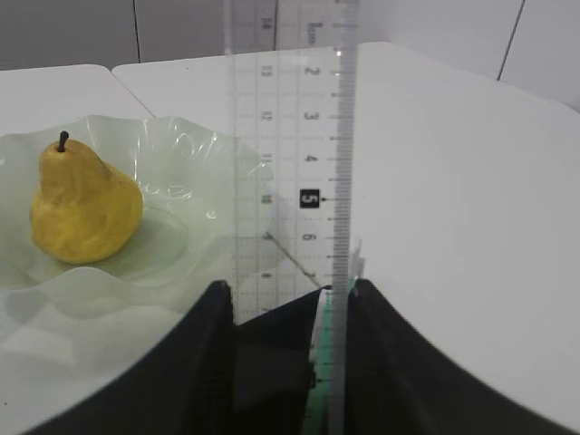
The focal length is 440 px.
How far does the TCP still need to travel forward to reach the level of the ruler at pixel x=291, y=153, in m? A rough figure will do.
About 0.01 metres.
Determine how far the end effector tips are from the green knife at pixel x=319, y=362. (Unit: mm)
About 24 millimetres.
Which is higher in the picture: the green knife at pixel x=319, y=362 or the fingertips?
The fingertips.
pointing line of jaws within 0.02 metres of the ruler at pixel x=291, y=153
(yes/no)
No.
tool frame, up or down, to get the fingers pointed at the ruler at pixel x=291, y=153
Up.
